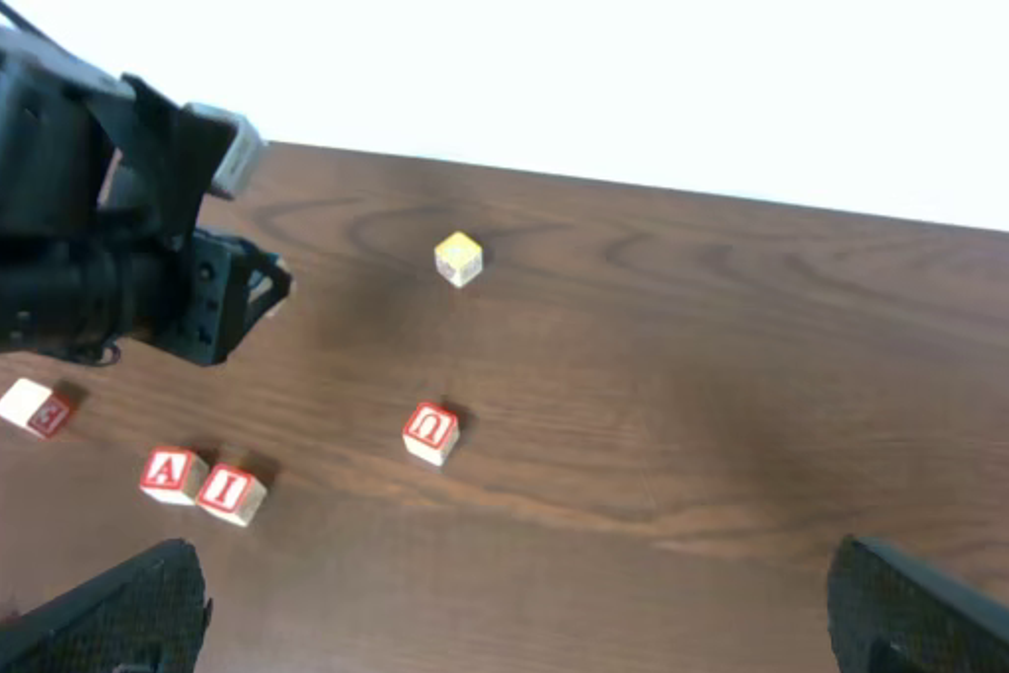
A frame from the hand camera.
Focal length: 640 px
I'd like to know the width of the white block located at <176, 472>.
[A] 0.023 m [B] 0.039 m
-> [B] 0.039 m
